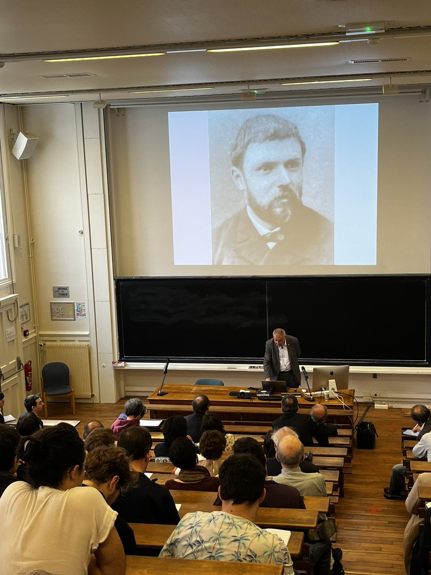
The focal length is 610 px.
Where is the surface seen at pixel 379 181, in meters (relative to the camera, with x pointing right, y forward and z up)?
(2.31, 8.63, 1.49)

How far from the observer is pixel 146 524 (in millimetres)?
3098

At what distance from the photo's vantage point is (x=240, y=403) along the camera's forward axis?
24.0 feet

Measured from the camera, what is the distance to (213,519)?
8.59ft

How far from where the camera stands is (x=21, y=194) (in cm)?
921

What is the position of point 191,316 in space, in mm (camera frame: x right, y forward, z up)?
(-357, 9211, -443)

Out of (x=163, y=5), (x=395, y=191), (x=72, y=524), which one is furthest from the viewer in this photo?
(x=395, y=191)

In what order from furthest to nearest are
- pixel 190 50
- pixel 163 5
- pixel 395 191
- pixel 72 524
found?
pixel 395 191 > pixel 190 50 > pixel 163 5 > pixel 72 524

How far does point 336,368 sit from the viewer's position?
7.58 m

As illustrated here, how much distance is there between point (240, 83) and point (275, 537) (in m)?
6.05

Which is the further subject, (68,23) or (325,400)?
(325,400)

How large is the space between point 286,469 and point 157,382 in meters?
5.43

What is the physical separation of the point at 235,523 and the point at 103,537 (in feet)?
2.42

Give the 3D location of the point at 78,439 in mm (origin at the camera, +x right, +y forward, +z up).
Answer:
(-485, 2172, -539)

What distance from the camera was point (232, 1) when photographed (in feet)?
12.4

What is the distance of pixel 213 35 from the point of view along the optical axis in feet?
15.5

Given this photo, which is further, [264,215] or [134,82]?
[264,215]

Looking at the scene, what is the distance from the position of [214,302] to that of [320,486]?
5015 millimetres

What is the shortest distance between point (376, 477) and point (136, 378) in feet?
13.9

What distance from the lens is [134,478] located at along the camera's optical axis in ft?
9.73

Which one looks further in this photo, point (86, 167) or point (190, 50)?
point (86, 167)

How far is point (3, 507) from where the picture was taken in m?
2.05

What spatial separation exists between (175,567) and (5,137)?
24.9 feet
